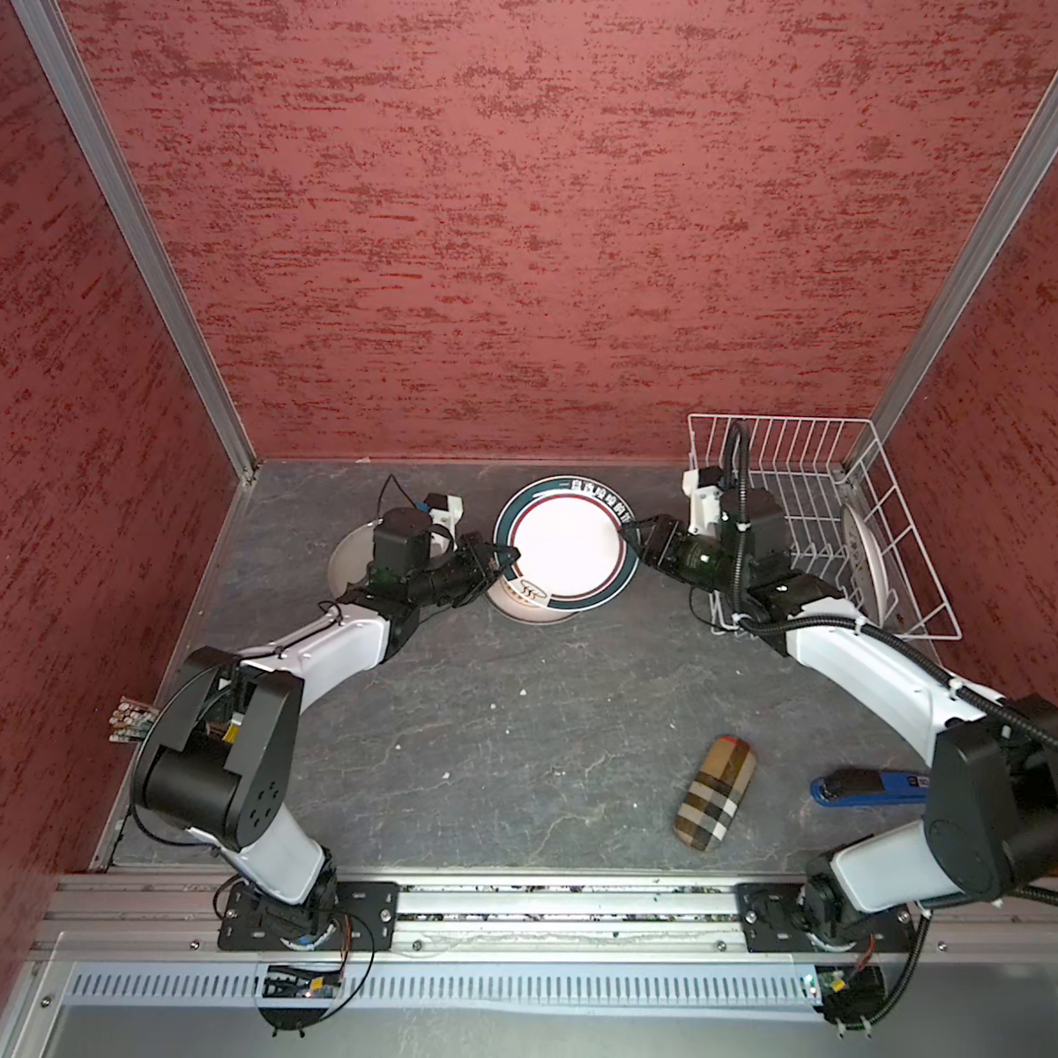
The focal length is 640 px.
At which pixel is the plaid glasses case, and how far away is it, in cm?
(714, 793), 81.8 cm
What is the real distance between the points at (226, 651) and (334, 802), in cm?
42.8
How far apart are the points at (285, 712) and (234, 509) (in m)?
0.873
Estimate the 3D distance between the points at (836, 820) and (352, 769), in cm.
64.4
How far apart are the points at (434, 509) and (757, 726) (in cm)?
55.5
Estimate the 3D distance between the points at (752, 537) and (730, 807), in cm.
37.3
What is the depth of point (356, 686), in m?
0.948
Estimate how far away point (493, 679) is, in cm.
95.8
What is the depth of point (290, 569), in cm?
108.7
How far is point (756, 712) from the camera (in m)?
0.929
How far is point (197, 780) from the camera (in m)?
0.460
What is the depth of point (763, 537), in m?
0.662
